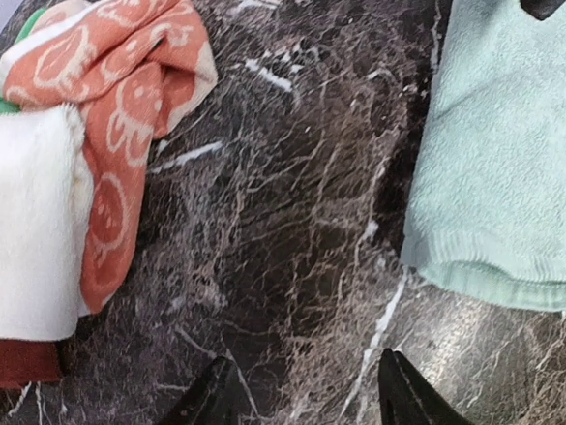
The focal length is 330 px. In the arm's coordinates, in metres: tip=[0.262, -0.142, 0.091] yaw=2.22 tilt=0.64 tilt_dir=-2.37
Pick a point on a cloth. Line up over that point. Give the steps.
Cloth: pixel (506, 227)
Spot straight below the gripper: (321, 324)
Gap right in the picture ≈ 0.096 m
Gap up in the picture ≈ 0.047 m
Picture right, in the arm's axes = (cos(yaw), sin(yaw)) = (cos(2.22), sin(2.22)) = (-0.605, 0.797)
Picture up, in the arm's axes = (-sin(yaw), cos(yaw)) = (-0.797, -0.605)
Move = gap right × picture right + gap up × picture up = 0.096 × (-0.605, 0.797) + 0.047 × (-0.797, -0.605) = (-0.096, 0.048) m
Goal = tip + move = (0.262, -0.142) + (-0.096, 0.048) = (0.166, -0.094) m
Distance to move = √((-0.096)² + 0.048²) = 0.107 m
Lined up to begin with (within 0.02 m)? 0.107 ≥ 0.02, so no
